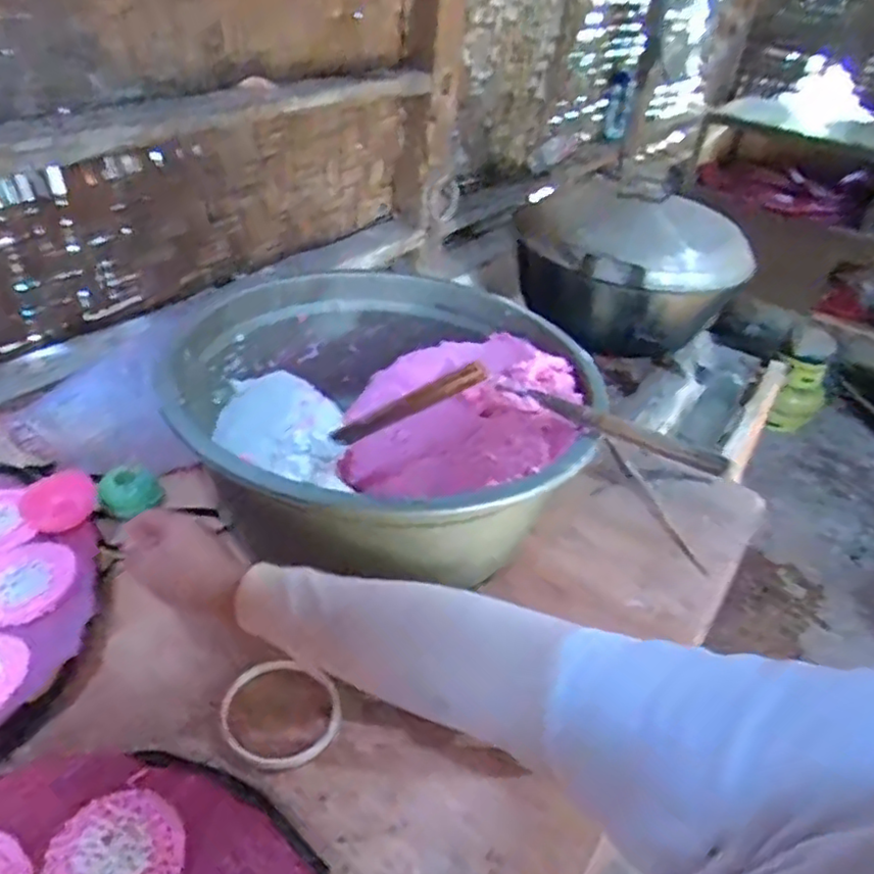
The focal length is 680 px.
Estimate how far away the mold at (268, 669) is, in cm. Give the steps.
Endpoints: (219, 715), (341, 715)
True size: about 9.6 cm
Size in the image = 341 - 219 = 122 px
Depth = focal length * true size / size in the image = 680 * 9.6 / 122 = 53.5 cm
